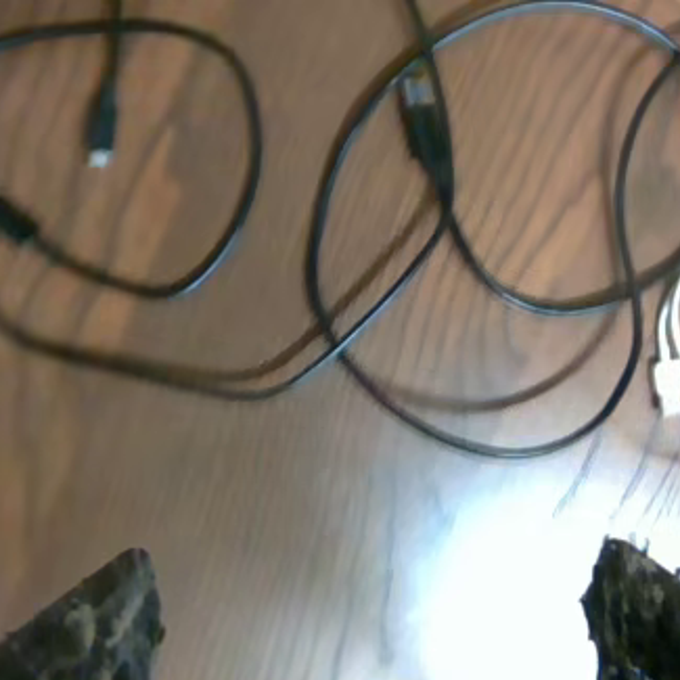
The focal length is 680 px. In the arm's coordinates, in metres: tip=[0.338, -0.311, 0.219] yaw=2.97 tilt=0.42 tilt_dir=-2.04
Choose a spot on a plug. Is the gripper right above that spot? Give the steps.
Plug: at (668, 369)
Spot straight below the gripper: (301, 432)
Gap right in the picture ~ 0.181 m
Gap up in the picture ~ 0.031 m
Picture right, in the arm's axes = (cos(yaw), sin(yaw)) = (cos(2.97), sin(2.97)) = (-0.985, 0.171)
Picture up, in the arm's axes = (-sin(yaw), cos(yaw)) = (-0.171, -0.985)
Move = gap right * picture right + gap up * picture up = 0.181 * (-0.985, 0.171) + 0.031 * (-0.171, -0.985) = (-0.184, 0.000) m
New position = tip + move = (0.338, -0.311) + (-0.184, 0.000) = (0.154, -0.311) m
Distance to move = sqrt((-0.184)**2 + 0.000**2) = 0.184 m
Lined up (within 0.02 m)? 0.184 >= 0.02, so no
